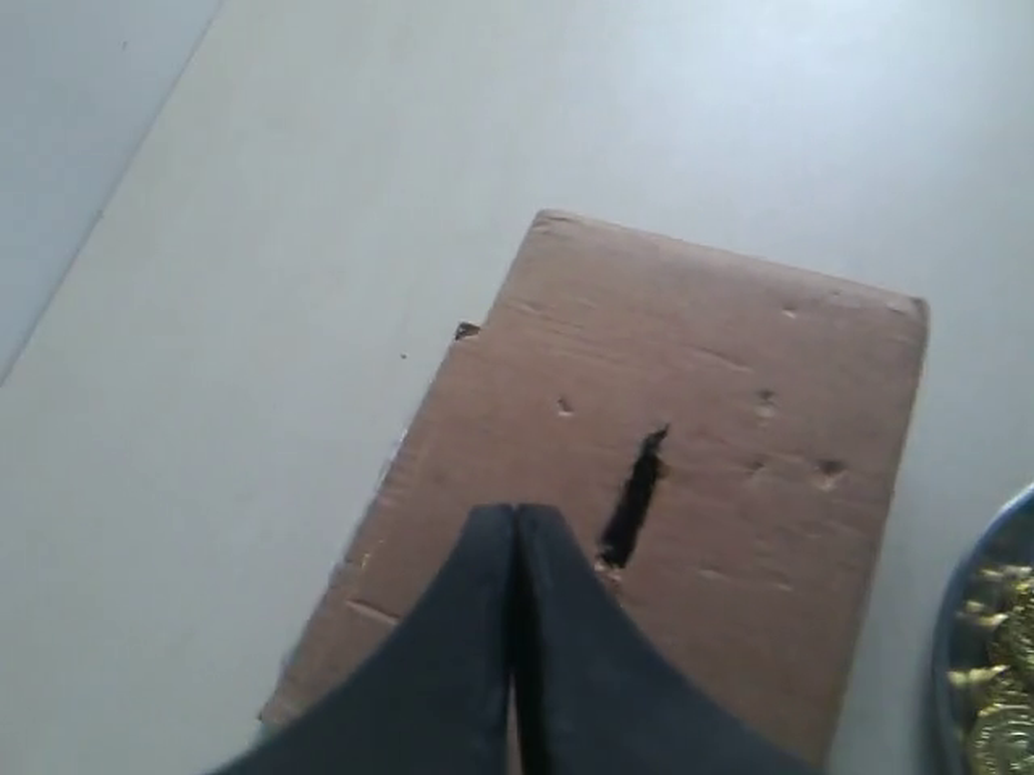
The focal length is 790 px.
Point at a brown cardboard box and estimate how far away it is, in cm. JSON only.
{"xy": [781, 372], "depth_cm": 24.0}
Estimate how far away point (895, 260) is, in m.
0.370
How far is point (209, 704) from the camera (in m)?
0.326
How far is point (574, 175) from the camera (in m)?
0.421
